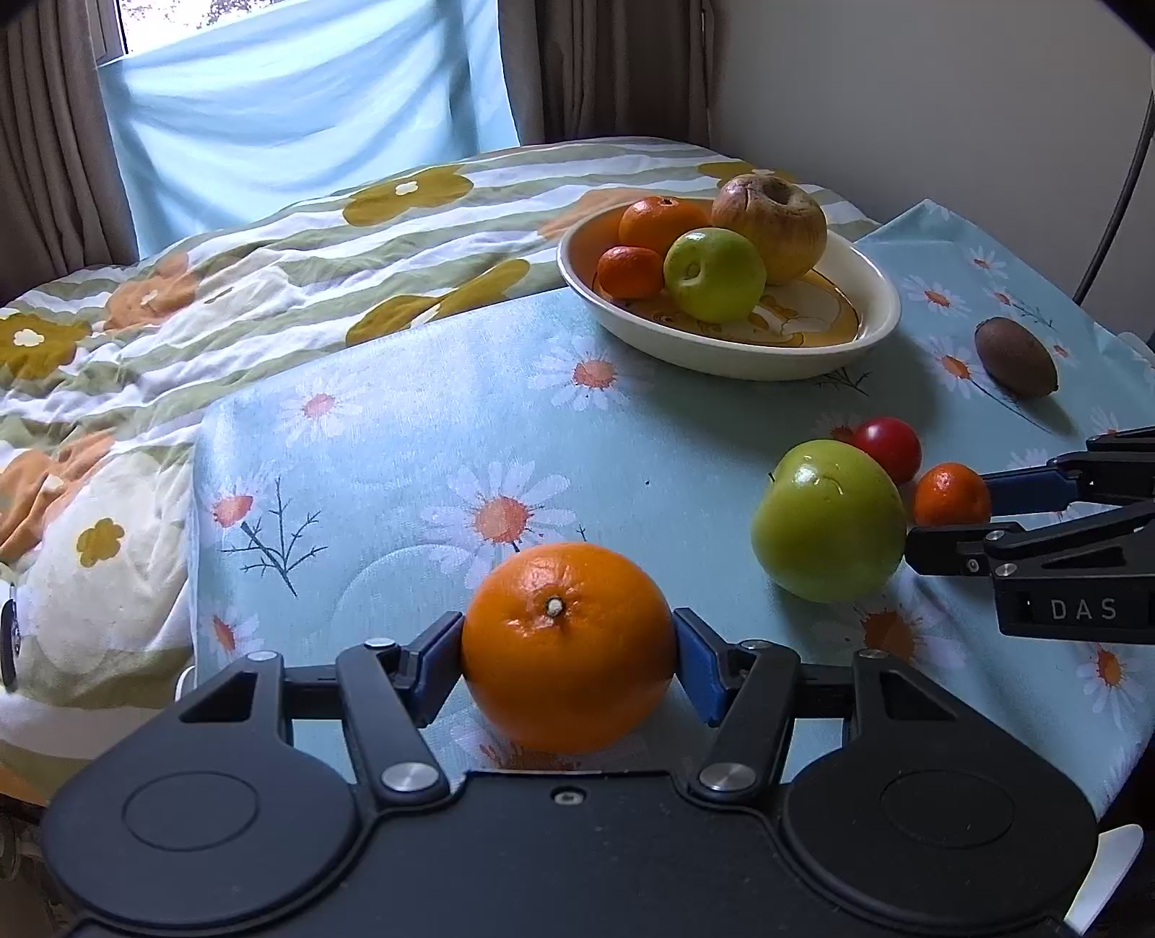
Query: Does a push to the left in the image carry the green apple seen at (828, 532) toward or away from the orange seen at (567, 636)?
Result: toward
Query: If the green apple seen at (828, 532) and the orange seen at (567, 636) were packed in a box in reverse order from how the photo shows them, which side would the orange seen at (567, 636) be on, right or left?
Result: right
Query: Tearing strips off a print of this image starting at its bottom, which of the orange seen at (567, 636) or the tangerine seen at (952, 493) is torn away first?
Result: the orange
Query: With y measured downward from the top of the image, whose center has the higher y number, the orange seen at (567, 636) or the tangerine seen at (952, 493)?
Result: the orange
